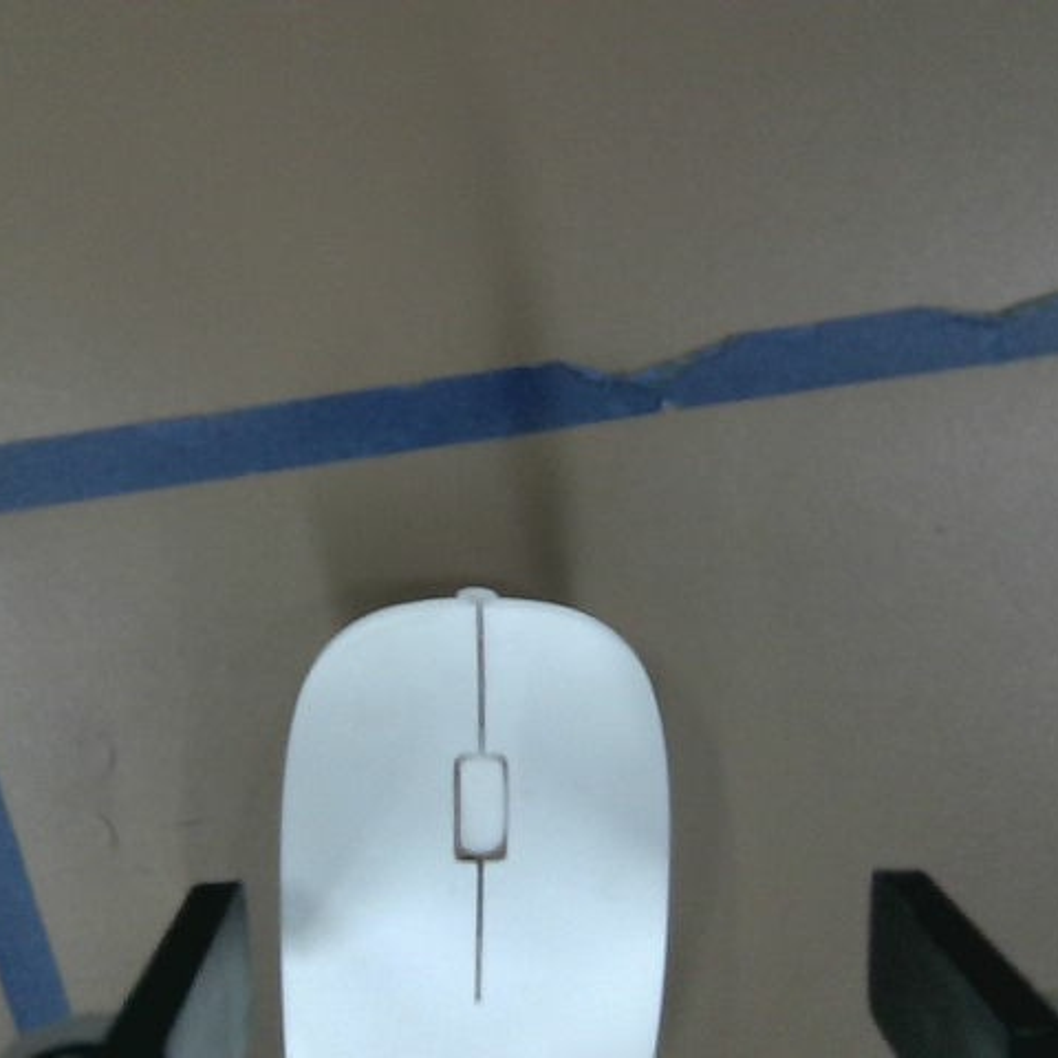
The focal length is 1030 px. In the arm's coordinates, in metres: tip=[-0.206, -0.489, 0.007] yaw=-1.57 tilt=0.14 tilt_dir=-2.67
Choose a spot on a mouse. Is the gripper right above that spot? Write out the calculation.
Mouse: pixel (479, 836)
Where the gripper would land: (551, 898)
Offset right in the image ~ -0.012 m
Offset up in the image ~ 0.016 m
Image right, in the arm's axes = (cos(yaw), sin(yaw)) = (cos(-1.57), sin(-1.57)) = (0.001, -1.000)
Image up, in the arm's axes = (-sin(yaw), cos(yaw)) = (1.000, 0.001)
Move = offset right * image right + offset up * image up = -0.012 * (0.001, -1.000) + 0.016 * (1.000, 0.001) = (0.016, 0.012) m
Goal = tip + move = (-0.206, -0.489) + (0.016, 0.012) = (-0.190, -0.477) m
Length of the move = sqrt(0.016**2 + 0.012**2) = 0.02000 m
Lined up (within 0.02 m)? 0.02000 >= 0.02, so no
